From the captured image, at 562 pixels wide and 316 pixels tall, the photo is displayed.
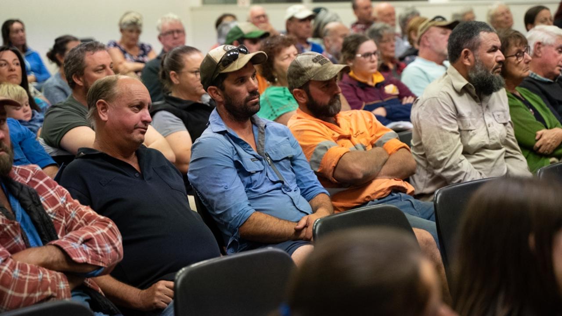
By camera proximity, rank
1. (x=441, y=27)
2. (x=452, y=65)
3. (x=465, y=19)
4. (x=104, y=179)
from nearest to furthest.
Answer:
(x=104, y=179) < (x=452, y=65) < (x=441, y=27) < (x=465, y=19)

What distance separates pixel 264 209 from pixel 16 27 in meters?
4.45

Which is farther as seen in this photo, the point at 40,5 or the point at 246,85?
the point at 40,5

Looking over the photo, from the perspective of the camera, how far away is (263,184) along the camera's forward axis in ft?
9.11

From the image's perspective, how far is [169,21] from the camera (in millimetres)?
6074

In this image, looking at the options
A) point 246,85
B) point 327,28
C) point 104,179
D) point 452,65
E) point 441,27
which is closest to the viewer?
point 104,179

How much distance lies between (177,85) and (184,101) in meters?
0.20

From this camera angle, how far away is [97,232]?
2.00 m

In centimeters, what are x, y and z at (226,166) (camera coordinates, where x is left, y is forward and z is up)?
(23, 267, -4)

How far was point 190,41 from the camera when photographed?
8.70m

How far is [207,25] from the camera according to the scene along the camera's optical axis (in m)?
8.73

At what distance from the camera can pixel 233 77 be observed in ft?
9.57

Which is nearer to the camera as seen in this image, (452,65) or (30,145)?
(30,145)

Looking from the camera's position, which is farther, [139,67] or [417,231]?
[139,67]

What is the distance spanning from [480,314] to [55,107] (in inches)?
102

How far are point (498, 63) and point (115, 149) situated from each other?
7.24 ft

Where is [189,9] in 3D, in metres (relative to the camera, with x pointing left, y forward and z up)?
(1.26, 8.69, 2.07)

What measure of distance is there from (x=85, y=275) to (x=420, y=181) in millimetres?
2090

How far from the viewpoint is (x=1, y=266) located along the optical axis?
1778 mm

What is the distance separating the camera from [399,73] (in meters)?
6.04

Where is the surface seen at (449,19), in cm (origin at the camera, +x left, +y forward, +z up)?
(-259, 962, 213)

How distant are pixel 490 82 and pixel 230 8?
5949 mm

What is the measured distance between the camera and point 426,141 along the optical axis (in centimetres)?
341
